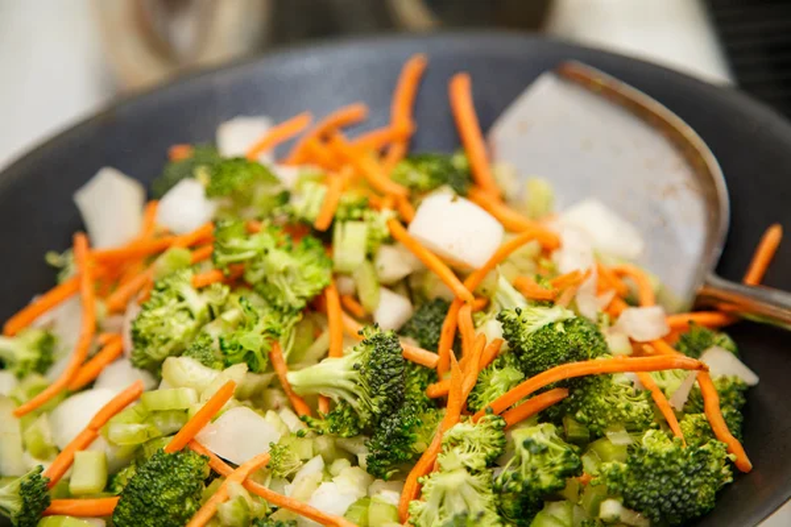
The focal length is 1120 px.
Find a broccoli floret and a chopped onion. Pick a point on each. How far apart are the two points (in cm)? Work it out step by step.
Broccoli floret: pixel (359, 381), depth: about 28.7 cm
Chopped onion: pixel (456, 229), depth: about 31.3 cm
Gap across the image: about 4.8 cm
Depth gap = 31.3 - 28.7 = 2.6 cm
Distance = sqrt(gap across the image^2 + depth gap^2) = sqrt(4.8^2 + 2.6^2) = 5.5 cm
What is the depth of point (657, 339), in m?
0.305
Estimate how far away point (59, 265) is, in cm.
35.7
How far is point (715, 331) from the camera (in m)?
0.318
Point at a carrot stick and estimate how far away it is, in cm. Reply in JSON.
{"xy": [589, 369], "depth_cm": 27.6}
